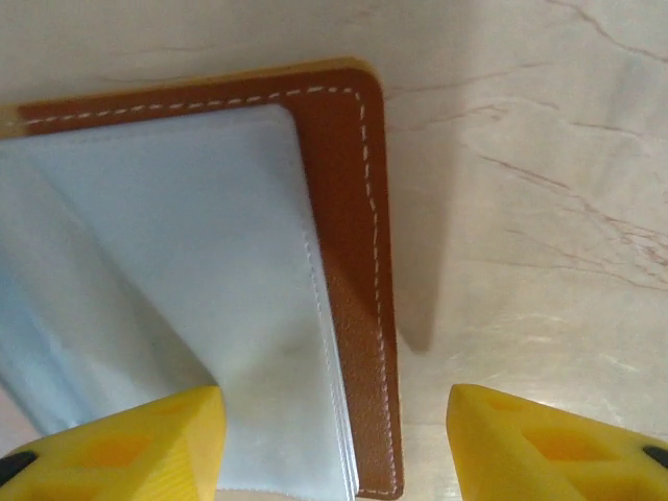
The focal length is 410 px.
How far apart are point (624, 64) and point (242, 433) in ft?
0.36

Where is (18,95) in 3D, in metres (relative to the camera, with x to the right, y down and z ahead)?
(-0.052, -0.026, 0.068)

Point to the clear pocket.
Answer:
(189, 241)

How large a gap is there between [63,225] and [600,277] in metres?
0.11

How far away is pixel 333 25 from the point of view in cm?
6.2

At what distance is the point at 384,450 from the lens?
0.355 ft

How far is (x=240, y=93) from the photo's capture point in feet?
0.21

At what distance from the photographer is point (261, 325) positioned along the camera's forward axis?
0.286ft

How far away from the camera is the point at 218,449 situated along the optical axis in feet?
0.29

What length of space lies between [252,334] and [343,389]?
26 mm

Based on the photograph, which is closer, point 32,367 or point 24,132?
point 24,132

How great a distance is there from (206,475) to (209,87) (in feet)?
0.24

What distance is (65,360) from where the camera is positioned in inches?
3.81

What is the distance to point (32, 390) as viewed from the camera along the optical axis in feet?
0.34

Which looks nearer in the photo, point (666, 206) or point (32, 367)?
point (666, 206)

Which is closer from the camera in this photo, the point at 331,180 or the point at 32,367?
the point at 331,180

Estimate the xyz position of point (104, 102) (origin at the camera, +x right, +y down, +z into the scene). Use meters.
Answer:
(-0.037, -0.025, 0.067)

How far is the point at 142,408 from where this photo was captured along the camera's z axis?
0.08 m
